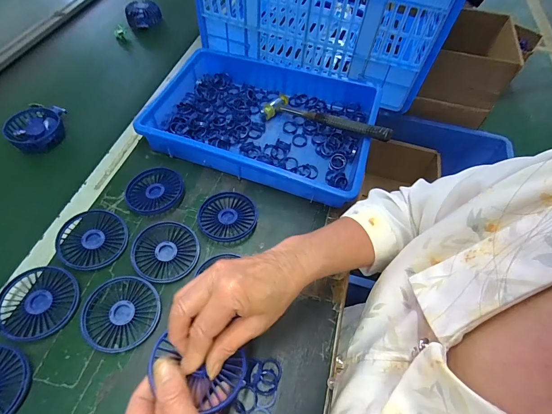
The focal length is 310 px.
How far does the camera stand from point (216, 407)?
0.27 metres

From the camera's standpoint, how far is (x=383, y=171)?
99.0cm

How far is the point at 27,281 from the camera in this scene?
0.40 m

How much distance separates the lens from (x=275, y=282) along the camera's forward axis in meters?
0.28

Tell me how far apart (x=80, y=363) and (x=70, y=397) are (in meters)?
0.03

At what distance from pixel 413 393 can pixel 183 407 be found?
6.69 inches

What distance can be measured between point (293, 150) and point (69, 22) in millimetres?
698

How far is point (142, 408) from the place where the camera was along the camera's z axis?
0.26 m

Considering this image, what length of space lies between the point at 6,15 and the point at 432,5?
1218 millimetres

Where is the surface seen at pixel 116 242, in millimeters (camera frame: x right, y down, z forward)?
(-225, 50, 439)

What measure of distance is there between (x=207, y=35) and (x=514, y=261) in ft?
2.12

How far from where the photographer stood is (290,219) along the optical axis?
488 millimetres

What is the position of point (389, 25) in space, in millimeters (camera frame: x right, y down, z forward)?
(183, -292, 501)

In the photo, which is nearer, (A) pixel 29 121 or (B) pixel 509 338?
(B) pixel 509 338

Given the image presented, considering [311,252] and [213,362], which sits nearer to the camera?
[213,362]

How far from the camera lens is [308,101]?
0.59m

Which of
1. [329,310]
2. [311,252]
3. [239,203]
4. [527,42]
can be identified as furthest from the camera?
[527,42]

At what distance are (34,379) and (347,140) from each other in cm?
53.7

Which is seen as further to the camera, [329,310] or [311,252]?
[329,310]

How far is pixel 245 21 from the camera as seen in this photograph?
58.8 cm

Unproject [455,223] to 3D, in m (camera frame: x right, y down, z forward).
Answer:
(0.153, 0.014, 0.264)

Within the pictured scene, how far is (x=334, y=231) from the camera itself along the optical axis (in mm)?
346

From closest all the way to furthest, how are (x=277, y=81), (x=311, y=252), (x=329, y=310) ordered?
(x=311, y=252) → (x=329, y=310) → (x=277, y=81)
